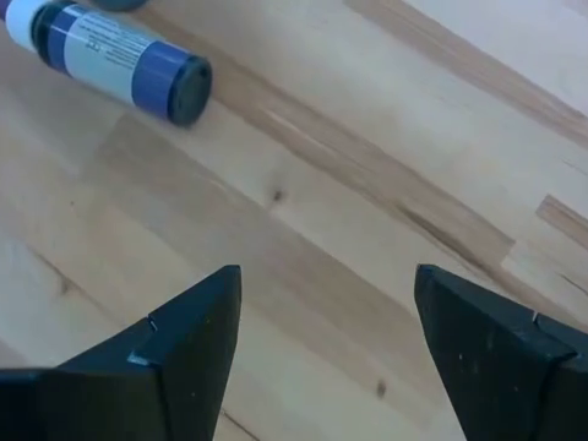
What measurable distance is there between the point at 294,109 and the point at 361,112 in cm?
3.5

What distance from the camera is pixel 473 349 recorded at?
0.084 metres

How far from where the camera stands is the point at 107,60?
18.1cm

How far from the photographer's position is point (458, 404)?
0.093 meters

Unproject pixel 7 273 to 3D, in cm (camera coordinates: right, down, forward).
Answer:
(-15.1, 2.8, 21.1)

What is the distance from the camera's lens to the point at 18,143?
216mm

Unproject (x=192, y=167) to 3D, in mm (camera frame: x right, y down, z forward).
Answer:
(-52, -28, 208)

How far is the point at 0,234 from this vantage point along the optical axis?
213 mm

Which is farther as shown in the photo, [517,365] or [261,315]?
[261,315]

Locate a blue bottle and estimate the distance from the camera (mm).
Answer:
(107,55), 181 mm

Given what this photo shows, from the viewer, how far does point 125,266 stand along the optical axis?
0.207m

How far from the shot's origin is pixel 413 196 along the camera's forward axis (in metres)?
0.199

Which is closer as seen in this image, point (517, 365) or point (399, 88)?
point (517, 365)

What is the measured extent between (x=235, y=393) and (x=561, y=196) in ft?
0.621

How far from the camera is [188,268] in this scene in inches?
8.04

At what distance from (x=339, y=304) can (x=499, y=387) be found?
123 mm

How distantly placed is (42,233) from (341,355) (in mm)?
168

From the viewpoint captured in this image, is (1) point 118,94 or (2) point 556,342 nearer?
(2) point 556,342
